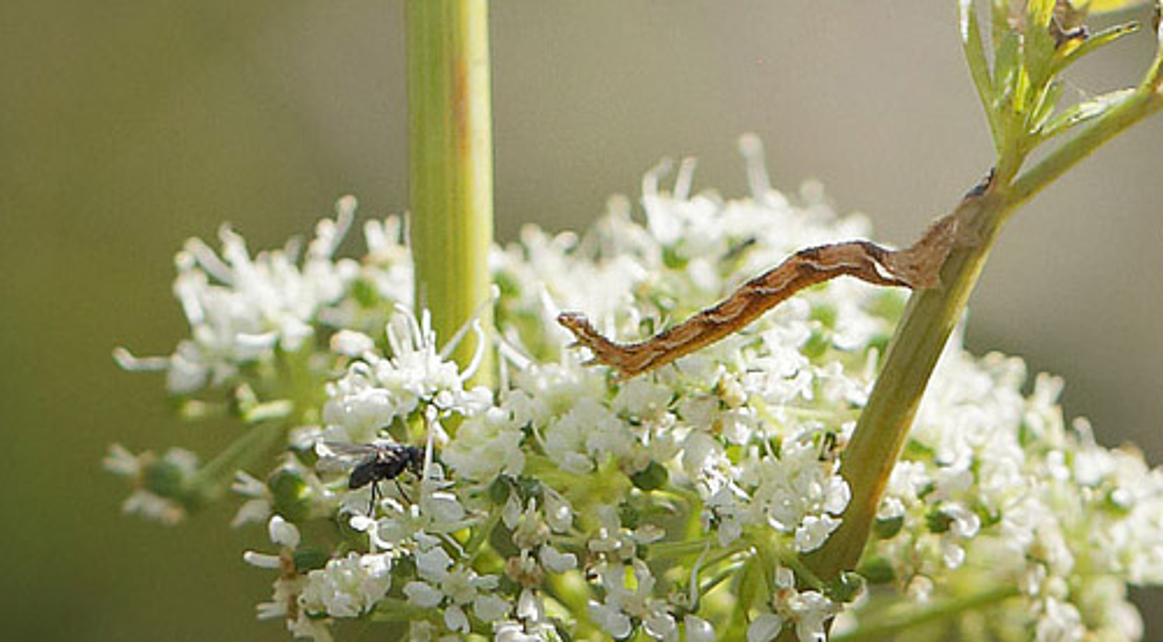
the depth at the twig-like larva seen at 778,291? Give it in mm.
112 mm

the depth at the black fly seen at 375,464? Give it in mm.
116 mm

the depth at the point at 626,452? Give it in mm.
118 mm

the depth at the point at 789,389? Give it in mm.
121 mm

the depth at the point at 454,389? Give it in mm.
119 mm

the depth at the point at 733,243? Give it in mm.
138 mm

